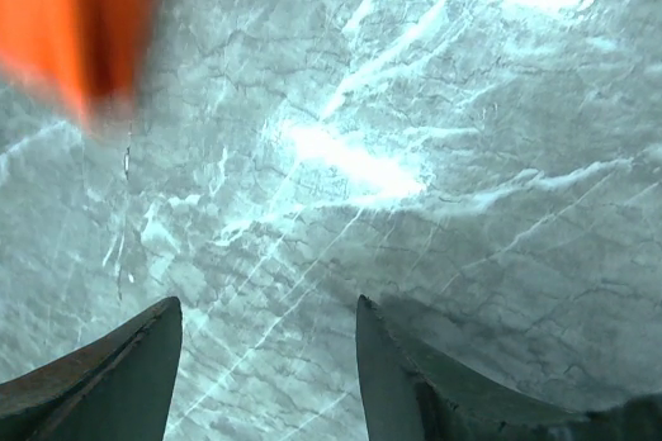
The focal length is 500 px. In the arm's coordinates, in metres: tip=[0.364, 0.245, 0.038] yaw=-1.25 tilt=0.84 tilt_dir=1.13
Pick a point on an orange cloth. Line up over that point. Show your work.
Orange cloth: pixel (61, 15)
Spot straight below the gripper: (312, 286)
Error right in the image ≈ -0.107 m
Error up in the image ≈ 0.088 m
Image right, in the arm's axes = (cos(yaw), sin(yaw)) = (cos(-1.25), sin(-1.25)) = (0.315, -0.949)
Image up, in the arm's axes = (-sin(yaw), cos(yaw)) = (0.949, 0.315)
Move = error right × image right + error up × image up = -0.107 × (0.315, -0.949) + 0.088 × (0.949, 0.315) = (0.050, 0.129) m
Goal = tip + move = (0.364, 0.245) + (0.050, 0.129) = (0.414, 0.374) m
Distance to move = √(0.050² + 0.129²) = 0.138 m
Already lined up (within 0.02 m)? 0.138 ≥ 0.02, so no
